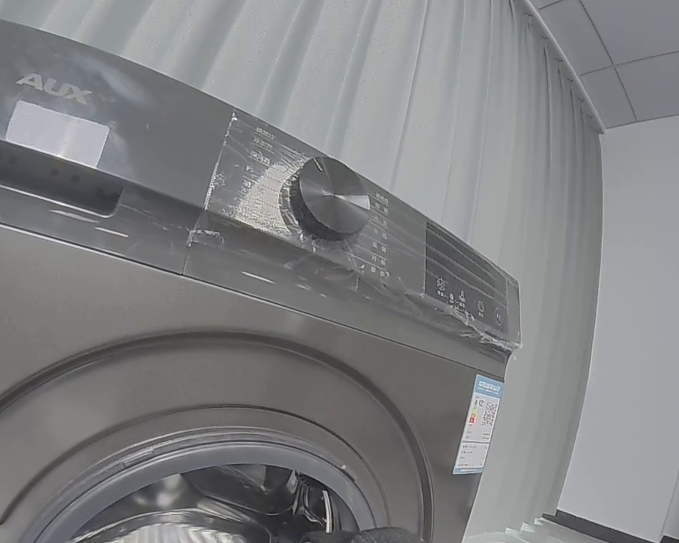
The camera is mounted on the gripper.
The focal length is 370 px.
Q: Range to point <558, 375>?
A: 1.76 meters
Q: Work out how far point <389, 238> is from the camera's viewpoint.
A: 0.31 meters
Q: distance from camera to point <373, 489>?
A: 0.29 meters
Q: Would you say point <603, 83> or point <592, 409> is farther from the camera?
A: point <603, 83>
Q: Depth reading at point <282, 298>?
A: 0.25 meters
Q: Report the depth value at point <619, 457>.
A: 1.74 meters
